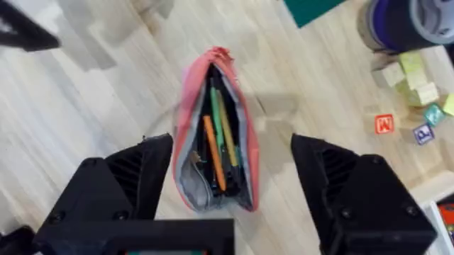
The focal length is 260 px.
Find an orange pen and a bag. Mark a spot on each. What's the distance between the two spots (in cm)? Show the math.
Orange pen: pixel (207, 120), depth ≈ 36.5 cm
Bag: pixel (216, 179), depth ≈ 38.6 cm
Difference in the image plane ≈ 8.9 cm
Depth difference = 38.6 - 36.5 = 2.1 cm
Total distance = sqrt(difference in the image plane^2 + depth difference^2) = sqrt(8.9^2 + 2.1^2) = 9.1 cm
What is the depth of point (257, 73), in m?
0.407
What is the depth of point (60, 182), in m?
0.399
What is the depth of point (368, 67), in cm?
42.3
